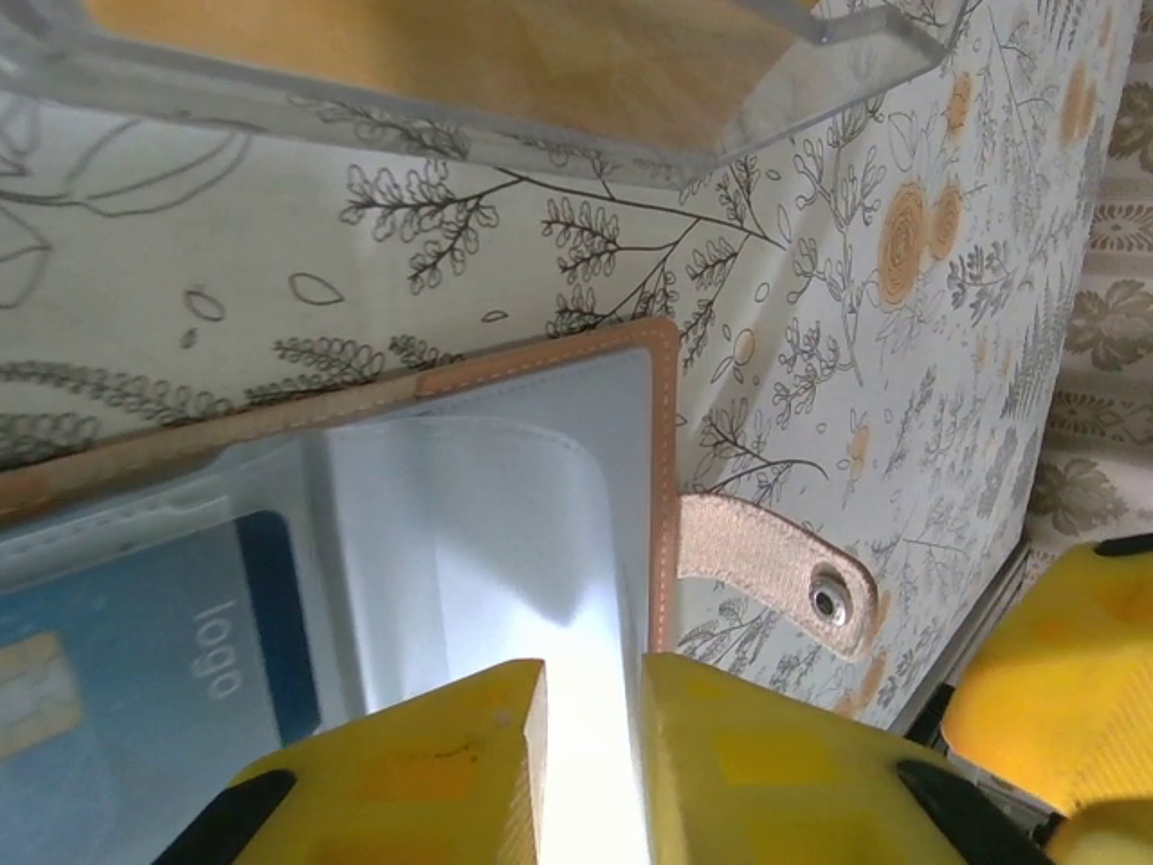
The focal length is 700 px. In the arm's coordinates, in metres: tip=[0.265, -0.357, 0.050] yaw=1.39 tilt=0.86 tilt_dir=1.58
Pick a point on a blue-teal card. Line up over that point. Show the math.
Blue-teal card: at (157, 671)
Spot straight below the gripper: (474, 623)
Offset right in the image ≈ -0.044 m
Offset up in the image ≈ 0.016 m, ignoring height (the point only appears below the landing spot because of the viewpoint)
Image right, in the arm's axes = (cos(yaw), sin(yaw)) = (cos(1.39), sin(1.39)) = (0.180, 0.984)
Image up, in the arm's axes = (-sin(yaw), cos(yaw)) = (-0.984, 0.180)
Move = offset right × image right + offset up × image up = -0.044 × (0.180, 0.984) + 0.016 × (-0.984, 0.180) = (-0.024, -0.040) m
New position = tip + move = (0.265, -0.357) + (-0.024, -0.040) = (0.241, -0.397) m
Distance to move = √((-0.024)² + (-0.040)²) = 0.047 m
Lined up already (within 0.02 m)? 0.047 ≥ 0.02, so no
